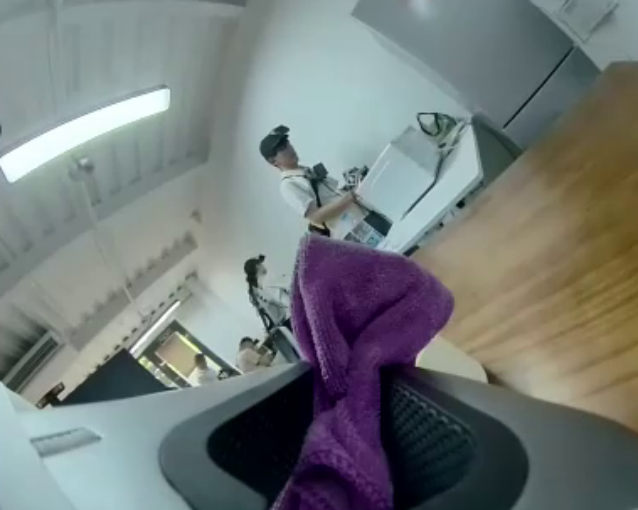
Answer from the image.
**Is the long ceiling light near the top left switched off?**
No, it is glowing bright white.

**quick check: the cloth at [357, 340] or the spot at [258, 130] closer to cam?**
The cloth at [357, 340].

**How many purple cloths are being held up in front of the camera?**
Just one.

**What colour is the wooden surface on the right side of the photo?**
It is a warm brown with a visible wood grain.

